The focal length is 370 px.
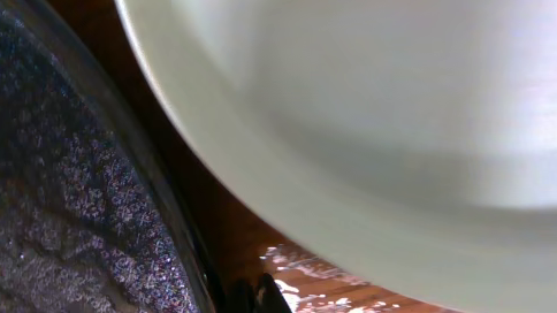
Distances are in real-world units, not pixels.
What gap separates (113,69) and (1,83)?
0.037m

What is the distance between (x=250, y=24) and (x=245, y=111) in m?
0.024

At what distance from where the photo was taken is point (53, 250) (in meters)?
0.117

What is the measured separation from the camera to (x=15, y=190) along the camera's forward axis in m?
0.116

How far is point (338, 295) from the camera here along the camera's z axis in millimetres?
115

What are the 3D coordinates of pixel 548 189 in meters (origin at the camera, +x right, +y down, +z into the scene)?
(0.069, 0.009, 0.102)

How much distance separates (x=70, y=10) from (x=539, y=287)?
0.152 m

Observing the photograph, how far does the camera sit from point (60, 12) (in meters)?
0.110

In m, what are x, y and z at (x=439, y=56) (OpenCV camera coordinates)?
(0.042, -0.026, 0.103)

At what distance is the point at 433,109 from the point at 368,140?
1.8cm

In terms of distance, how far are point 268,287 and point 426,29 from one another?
77mm

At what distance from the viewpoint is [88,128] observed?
0.108m

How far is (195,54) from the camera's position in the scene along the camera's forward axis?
0.329 ft

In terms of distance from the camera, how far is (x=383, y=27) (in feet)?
0.339

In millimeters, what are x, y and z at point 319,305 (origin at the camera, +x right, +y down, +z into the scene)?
(12, 46, 116)

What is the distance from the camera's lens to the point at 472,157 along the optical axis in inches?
4.08

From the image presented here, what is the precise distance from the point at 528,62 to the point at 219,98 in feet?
0.261

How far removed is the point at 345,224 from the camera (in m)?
0.103
